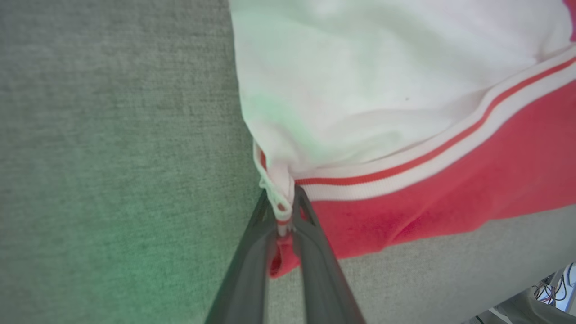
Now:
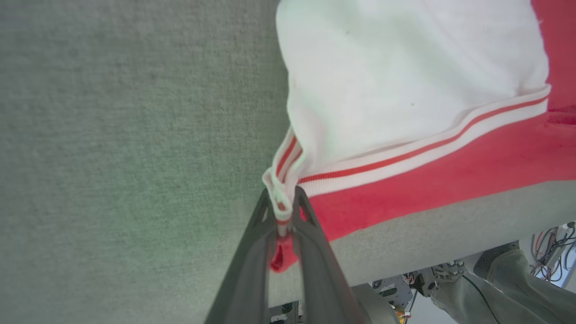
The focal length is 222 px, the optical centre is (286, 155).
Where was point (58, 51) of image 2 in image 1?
out of view
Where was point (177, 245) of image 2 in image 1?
out of view
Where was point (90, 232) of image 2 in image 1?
out of view
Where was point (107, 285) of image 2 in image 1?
out of view
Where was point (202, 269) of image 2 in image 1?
out of view
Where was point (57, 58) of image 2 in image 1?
out of view
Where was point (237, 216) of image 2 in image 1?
out of view
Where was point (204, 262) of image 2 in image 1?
out of view
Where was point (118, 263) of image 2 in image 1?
out of view
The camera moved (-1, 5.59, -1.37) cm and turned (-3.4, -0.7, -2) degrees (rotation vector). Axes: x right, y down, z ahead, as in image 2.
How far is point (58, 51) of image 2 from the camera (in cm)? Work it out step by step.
In image 1: out of view, so can't triangulate
Depth ≈ 7.8 cm
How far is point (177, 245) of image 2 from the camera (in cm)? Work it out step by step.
In image 1: out of view, so can't triangulate
Depth ≈ 12.2 cm
